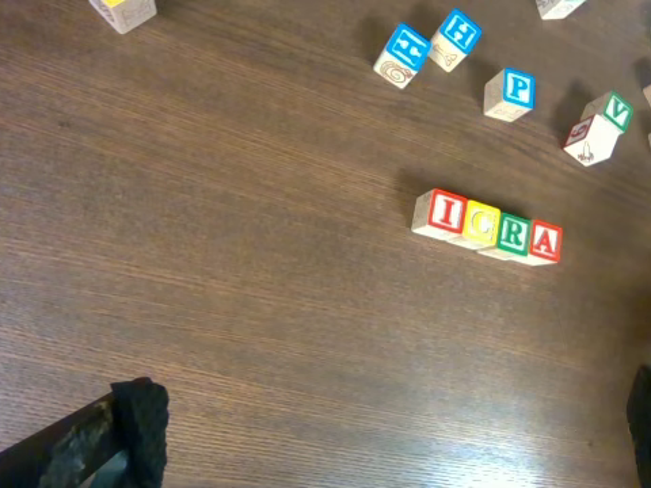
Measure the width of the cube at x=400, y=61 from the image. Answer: 3 centimetres
